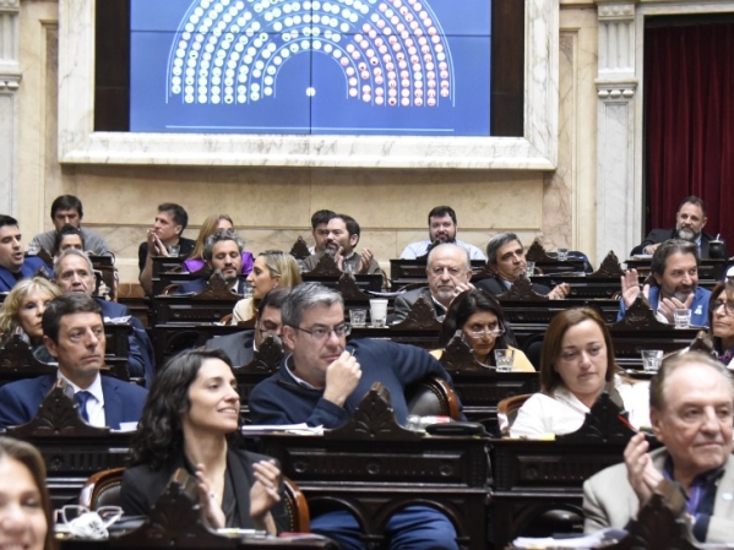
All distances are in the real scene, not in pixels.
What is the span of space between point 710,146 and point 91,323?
7.94 m

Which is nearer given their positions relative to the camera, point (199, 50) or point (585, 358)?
point (585, 358)

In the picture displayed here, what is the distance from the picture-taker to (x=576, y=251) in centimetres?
1135

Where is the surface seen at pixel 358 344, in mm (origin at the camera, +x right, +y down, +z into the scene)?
(-28, 229, 5578)

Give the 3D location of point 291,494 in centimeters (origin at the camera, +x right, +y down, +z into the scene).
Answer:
(-19, 55, 425)

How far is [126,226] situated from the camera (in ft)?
39.6

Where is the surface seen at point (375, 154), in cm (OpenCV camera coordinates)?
(6, -84, 1197)

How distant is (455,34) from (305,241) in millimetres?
1798

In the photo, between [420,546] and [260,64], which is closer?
[420,546]

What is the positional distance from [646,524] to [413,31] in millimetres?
9014

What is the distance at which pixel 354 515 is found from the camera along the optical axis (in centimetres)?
465

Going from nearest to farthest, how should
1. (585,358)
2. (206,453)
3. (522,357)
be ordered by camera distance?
(206,453) < (585,358) < (522,357)

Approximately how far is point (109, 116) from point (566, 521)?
794 cm

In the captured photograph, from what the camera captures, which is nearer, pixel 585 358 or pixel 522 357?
pixel 585 358

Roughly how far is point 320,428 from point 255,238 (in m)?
7.31

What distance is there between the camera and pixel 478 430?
4.74m

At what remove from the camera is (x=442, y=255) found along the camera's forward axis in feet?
26.4

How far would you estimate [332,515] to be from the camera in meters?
4.66

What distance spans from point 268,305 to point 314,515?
1.85 metres

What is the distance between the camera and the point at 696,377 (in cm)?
374

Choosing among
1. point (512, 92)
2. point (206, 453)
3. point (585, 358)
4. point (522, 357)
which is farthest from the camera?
point (512, 92)

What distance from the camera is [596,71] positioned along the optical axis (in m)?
12.0

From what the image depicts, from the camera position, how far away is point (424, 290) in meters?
7.99
